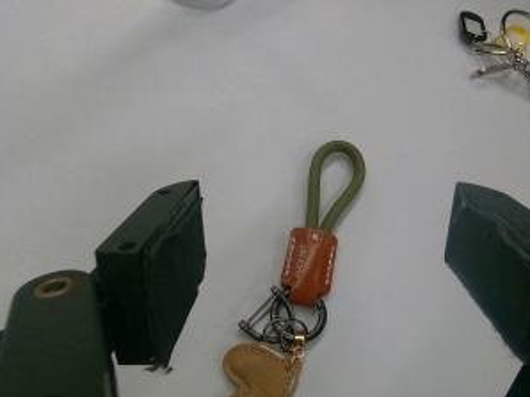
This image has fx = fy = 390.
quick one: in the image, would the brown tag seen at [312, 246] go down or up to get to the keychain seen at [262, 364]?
down
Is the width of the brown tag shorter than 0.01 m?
no
